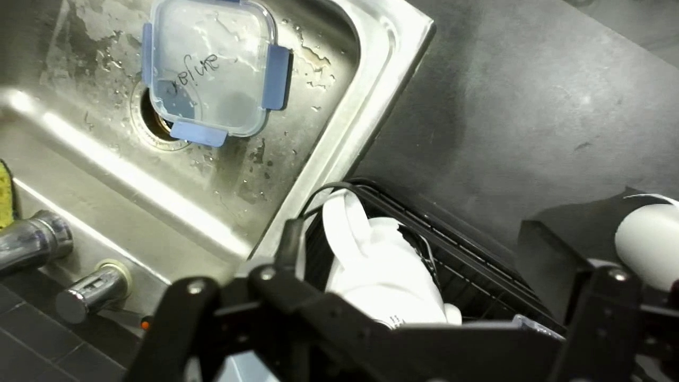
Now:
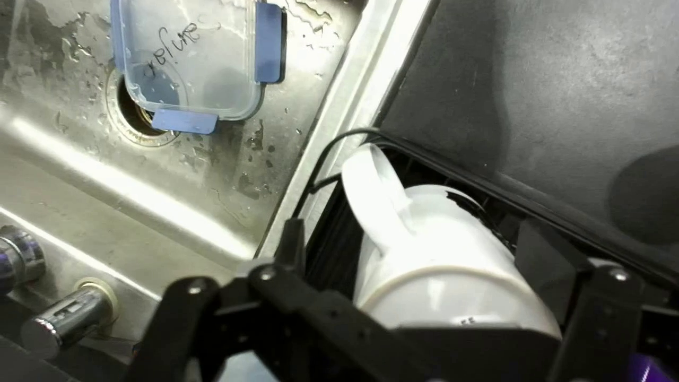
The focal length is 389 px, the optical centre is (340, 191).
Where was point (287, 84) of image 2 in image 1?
[288, 112]
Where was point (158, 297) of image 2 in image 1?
[167, 281]
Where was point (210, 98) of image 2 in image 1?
[222, 117]
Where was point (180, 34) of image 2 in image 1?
[202, 62]
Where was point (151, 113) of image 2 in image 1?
[170, 123]
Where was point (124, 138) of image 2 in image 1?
[143, 140]
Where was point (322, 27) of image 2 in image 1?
[322, 70]
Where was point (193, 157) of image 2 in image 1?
[202, 163]
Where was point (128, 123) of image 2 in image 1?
[147, 128]
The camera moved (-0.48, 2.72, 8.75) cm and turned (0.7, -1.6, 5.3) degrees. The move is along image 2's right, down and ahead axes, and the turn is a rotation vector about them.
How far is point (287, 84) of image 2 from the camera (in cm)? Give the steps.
In image 1: (288, 112)
Lens distortion: small
With the camera's turn undone = (288, 112) rotated by (-0.7, 1.6, -5.3) degrees = (292, 122)
Shift in y = 122 - 84 = 38 px
Pixels from centre = 122 - 191 = -69 px
Depth = (focal length * move down - pixels from centre * move ahead) / shift = (389 * 2.72 - (-69) * 8.75) / 38 = (1058.08 - (-603.75)) / 38 = 1661.83 / 38 = 43.7 cm
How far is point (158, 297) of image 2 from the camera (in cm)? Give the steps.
In image 1: (167, 281)
Lens distortion: small
With the camera's turn undone = (167, 281) rotated by (-0.7, 1.6, -5.3) degrees = (188, 300)
Shift in x = 188 - 158 = 30 px
Pixels from centre = 188 - 340 = -152 px
Depth = (focal length * move right - pixels from centre * move ahead) / shift = (389 * (-0.48) - (-152) * 8.75) / 30 = (-186.72 - (-1330)) / 30 = 1143.28 / 30 = 38.1 cm
